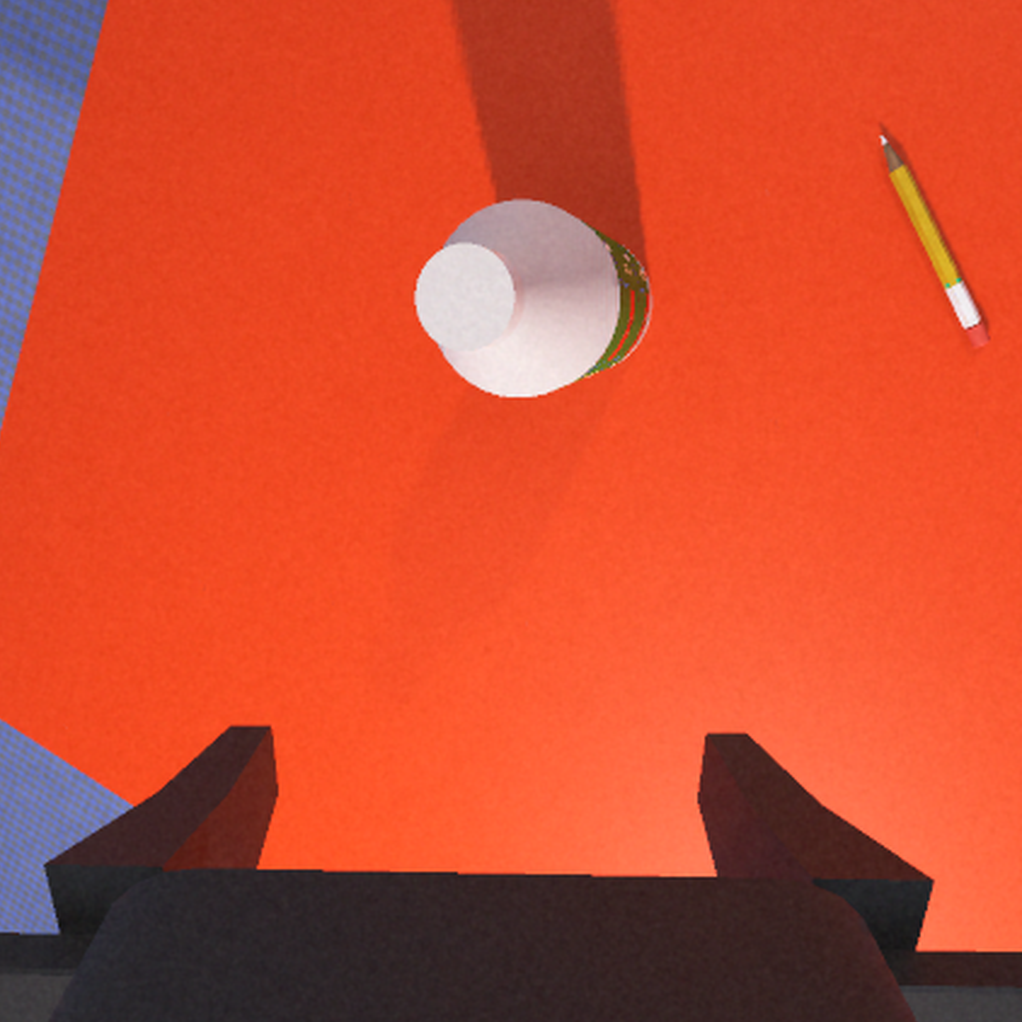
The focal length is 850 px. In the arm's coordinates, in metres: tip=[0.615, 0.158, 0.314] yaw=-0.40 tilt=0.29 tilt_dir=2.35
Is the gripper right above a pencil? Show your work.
Pencil: at (936, 248)
Where the gripper would land: (656, 461)
Offset right in the image ~ 0.119 m
Offset up in the image ~ 0.106 m
Image right, in the arm's axes = (cos(yaw), sin(yaw)) = (cos(-0.40), sin(-0.40)) = (0.921, -0.389)
Image up, in the arm's axes = (-sin(yaw), cos(yaw)) = (0.389, 0.921)
Move = offset right * image right + offset up * image up = 0.119 * (0.921, -0.389) + 0.106 * (0.389, 0.921) = (0.151, 0.051) m
Target = tip + move = (0.615, 0.158) + (0.151, 0.051) = (0.766, 0.209) m
Length of the move = sqrt(0.151**2 + 0.051**2) = 0.159 m
Lined up (within 0.02 m)? 0.159 >= 0.02, so no
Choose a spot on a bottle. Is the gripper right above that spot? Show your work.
Bottle: at (553, 308)
Where the gripper would land: (656, 461)
Offset right in the image ~ -0.022 m
Offset up in the image ~ 0.077 m
Image right, in the arm's axes = (cos(yaw), sin(yaw)) = (cos(-0.40), sin(-0.40)) = (0.921, -0.389)
Image up, in the arm's axes = (-sin(yaw), cos(yaw)) = (0.389, 0.921)
Move = offset right * image right + offset up * image up = -0.022 * (0.921, -0.389) + 0.077 * (0.389, 0.921) = (0.010, 0.079) m
Target = tip + move = (0.615, 0.158) + (0.010, 0.079) = (0.625, 0.237) m
Length of the move = sqrt(0.010**2 + 0.079**2) = 0.080 m
Lined up (within 0.02 m)? 0.080 >= 0.02, so no
